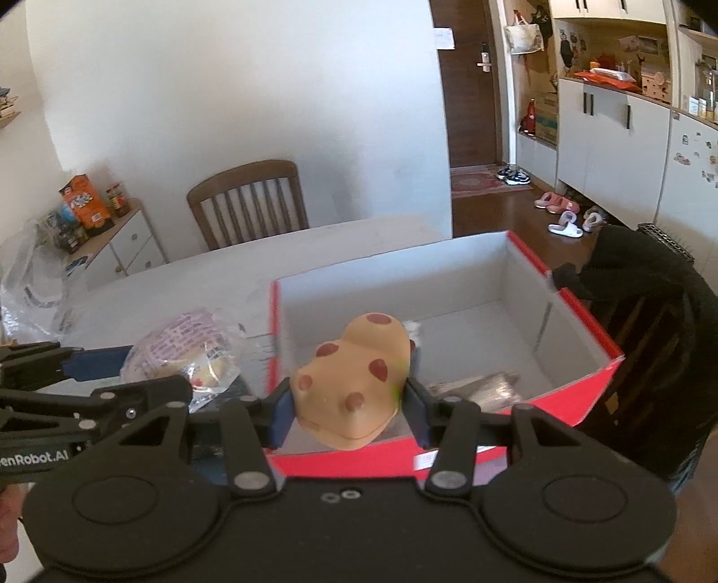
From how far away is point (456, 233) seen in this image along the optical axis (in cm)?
201.8

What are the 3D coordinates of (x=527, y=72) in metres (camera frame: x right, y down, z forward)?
(1.489, -1.994, 2.041)

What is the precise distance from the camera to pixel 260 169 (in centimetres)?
114.4

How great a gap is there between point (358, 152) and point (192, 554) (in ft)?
4.311

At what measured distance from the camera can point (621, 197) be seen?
144.1 centimetres

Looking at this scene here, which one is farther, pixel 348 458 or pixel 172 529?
pixel 348 458

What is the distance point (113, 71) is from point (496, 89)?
286.0cm

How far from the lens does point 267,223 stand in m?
1.314

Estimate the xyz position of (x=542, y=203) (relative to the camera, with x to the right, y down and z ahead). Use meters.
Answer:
(1.394, -0.752, 2.086)

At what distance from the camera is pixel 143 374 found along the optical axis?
0.140m

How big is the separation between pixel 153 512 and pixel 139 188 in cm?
149.0

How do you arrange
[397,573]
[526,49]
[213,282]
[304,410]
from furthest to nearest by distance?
[526,49] > [213,282] > [304,410] > [397,573]

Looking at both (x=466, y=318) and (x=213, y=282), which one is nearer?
(x=466, y=318)

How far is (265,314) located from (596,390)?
1.433ft

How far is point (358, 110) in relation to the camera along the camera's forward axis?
3.549ft

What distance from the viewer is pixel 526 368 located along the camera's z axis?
33.6 centimetres

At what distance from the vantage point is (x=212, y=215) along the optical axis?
124.4 centimetres

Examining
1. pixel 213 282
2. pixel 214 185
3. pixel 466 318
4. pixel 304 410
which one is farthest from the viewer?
pixel 214 185

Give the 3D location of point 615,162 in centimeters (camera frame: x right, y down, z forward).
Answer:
(156.1, -85.6, 138.9)

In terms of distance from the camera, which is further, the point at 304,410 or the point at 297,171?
the point at 297,171

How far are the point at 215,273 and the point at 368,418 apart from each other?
57.9cm

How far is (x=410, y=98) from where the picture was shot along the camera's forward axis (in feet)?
3.486

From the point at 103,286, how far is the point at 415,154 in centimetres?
117.0
